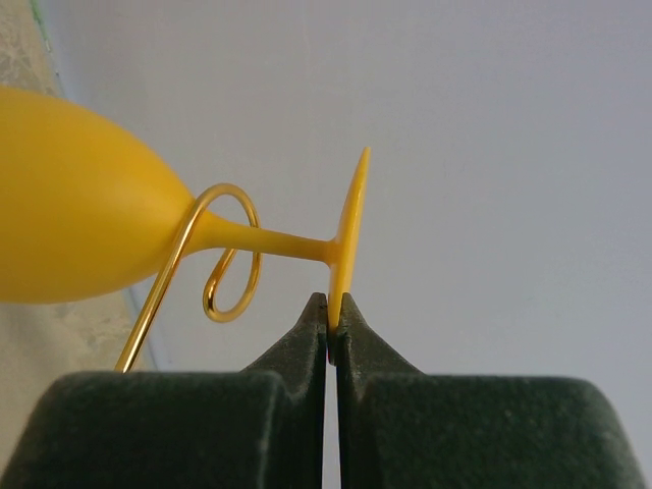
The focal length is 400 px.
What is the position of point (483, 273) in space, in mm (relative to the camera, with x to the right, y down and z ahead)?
(140, 22, 370)

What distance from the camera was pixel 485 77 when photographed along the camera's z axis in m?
0.297

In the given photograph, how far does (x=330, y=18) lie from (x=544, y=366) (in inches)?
14.74

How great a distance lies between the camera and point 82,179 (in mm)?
118

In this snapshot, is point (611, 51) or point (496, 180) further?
point (496, 180)

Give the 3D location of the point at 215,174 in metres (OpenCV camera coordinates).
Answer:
(-0.115, -0.074, 0.393)

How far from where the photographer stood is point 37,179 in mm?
114

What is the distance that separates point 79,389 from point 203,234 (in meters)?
0.106

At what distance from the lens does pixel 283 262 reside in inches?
16.66

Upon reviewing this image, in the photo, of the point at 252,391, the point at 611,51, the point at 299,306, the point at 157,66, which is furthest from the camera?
the point at 299,306

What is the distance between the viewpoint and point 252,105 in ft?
1.153

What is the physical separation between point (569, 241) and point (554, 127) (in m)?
0.099

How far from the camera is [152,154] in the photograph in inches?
5.45

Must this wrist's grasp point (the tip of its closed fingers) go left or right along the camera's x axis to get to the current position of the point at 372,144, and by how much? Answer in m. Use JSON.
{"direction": "right", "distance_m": 0.035}

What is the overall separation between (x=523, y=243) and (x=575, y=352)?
12.9cm

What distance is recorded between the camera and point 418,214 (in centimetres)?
36.1

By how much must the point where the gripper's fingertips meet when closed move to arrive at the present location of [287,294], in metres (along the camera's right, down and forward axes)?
(-0.049, 0.034, 0.293)

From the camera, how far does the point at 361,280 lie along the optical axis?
1.341 ft

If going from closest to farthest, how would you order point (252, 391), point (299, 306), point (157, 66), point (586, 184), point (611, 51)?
1. point (252, 391)
2. point (611, 51)
3. point (586, 184)
4. point (157, 66)
5. point (299, 306)

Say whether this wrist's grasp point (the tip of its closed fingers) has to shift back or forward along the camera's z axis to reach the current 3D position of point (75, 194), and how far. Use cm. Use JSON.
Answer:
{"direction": "back", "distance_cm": 3.2}

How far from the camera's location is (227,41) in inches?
13.00

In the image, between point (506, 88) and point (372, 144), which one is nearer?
point (506, 88)

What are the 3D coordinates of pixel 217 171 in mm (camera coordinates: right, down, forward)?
(-113, -77, 391)

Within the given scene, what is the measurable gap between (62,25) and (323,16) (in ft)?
0.793

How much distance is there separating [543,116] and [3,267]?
0.334 metres

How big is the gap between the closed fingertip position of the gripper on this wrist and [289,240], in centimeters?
2.9

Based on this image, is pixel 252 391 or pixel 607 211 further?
pixel 607 211
